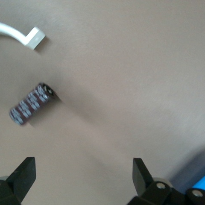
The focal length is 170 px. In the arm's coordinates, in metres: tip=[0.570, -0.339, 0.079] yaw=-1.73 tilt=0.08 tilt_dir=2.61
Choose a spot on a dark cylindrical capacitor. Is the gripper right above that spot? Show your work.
Dark cylindrical capacitor: pixel (33, 104)
Where the gripper would land: (89, 135)
Gap right in the picture ≈ -0.071 m
Gap up in the picture ≈ 0.053 m
Picture right, in the arm's axes = (cos(yaw), sin(yaw)) = (cos(-1.73), sin(-1.73)) = (-0.159, -0.987)
Picture up, in the arm's axes = (-sin(yaw), cos(yaw)) = (0.987, -0.159)
Move = gap right × picture right + gap up × picture up = -0.071 × (-0.159, -0.987) + 0.053 × (0.987, -0.159) = (0.064, 0.062) m
Target = tip + move = (0.570, -0.339) + (0.064, 0.062) = (0.634, -0.277) m
Distance to move = √(0.064² + 0.062²) = 0.089 m
Lined up (within 0.02 m)? 0.089 ≥ 0.02, so no
